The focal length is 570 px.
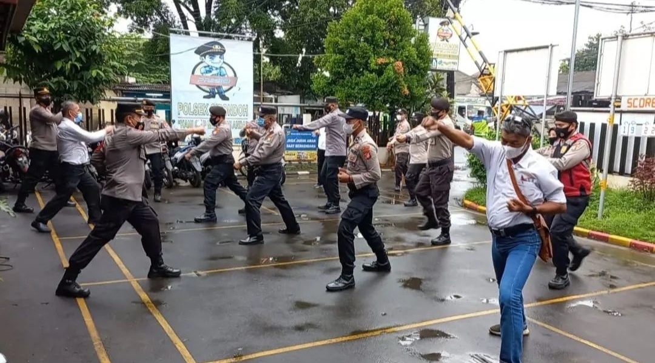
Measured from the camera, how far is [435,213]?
8.12 m

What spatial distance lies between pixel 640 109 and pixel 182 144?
33.0 feet

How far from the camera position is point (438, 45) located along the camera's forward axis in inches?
822

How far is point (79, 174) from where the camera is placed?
314 inches

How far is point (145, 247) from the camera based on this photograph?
19.3 ft

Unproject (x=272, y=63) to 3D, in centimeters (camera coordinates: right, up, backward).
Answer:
(-243, 523, -2509)

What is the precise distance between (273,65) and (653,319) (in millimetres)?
21754

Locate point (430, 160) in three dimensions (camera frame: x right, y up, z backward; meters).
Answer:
(1.44, 0.29, -7.88)

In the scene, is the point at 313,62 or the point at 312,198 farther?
the point at 313,62

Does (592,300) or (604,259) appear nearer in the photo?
(592,300)

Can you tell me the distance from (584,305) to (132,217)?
14.9ft

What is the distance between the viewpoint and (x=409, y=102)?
17141mm

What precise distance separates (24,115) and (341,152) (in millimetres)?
8627

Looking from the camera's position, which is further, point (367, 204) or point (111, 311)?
point (367, 204)

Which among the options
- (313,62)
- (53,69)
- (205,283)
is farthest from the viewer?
(313,62)

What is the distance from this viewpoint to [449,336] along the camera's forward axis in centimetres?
469

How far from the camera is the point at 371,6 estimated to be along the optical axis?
16766mm

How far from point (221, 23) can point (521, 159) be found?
21189 millimetres

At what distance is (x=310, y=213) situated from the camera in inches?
400

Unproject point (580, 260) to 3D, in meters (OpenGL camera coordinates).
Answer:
(2.93, -0.92, -6.56)

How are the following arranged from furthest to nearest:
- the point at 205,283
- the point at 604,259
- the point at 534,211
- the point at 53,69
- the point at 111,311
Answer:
the point at 53,69 → the point at 604,259 → the point at 205,283 → the point at 111,311 → the point at 534,211

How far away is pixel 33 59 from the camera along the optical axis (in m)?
10.7

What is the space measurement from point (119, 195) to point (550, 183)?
381 cm
